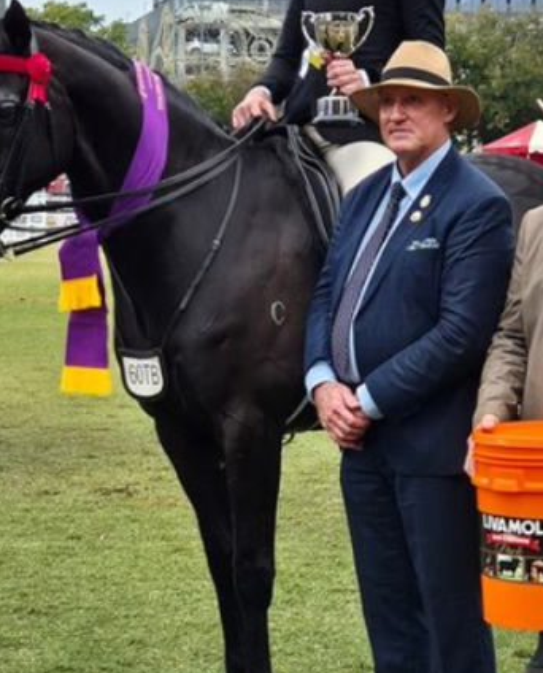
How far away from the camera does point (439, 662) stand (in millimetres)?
4432

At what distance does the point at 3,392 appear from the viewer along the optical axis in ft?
47.0

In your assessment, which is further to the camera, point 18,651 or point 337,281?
point 18,651

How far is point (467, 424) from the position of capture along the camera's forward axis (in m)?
4.37

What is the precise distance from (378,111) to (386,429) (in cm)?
109

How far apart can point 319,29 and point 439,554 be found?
2069mm

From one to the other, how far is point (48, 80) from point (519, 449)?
2239mm

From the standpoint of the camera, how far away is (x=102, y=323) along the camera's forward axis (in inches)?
223

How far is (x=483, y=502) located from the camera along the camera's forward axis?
12.9 ft

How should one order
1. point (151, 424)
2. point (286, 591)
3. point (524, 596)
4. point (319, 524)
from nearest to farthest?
point (524, 596)
point (286, 591)
point (319, 524)
point (151, 424)

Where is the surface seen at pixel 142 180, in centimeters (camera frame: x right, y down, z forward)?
(-48, -58, 525)

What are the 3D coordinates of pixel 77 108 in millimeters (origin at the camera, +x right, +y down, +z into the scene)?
(-702, -824, 5164)

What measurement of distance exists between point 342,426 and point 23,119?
1566mm

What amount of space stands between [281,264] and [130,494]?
481 centimetres

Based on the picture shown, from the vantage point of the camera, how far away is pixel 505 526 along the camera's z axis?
12.7ft

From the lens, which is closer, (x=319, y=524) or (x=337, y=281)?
(x=337, y=281)

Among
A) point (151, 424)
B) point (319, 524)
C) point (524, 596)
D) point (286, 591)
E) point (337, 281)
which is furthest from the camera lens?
point (151, 424)

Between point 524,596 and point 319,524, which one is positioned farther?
point 319,524

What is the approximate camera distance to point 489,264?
432 cm

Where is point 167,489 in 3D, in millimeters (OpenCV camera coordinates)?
(-722, 1066, 9932)

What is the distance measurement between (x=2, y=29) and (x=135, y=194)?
2.46 feet

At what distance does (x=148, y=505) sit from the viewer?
941 cm

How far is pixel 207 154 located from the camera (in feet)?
17.9
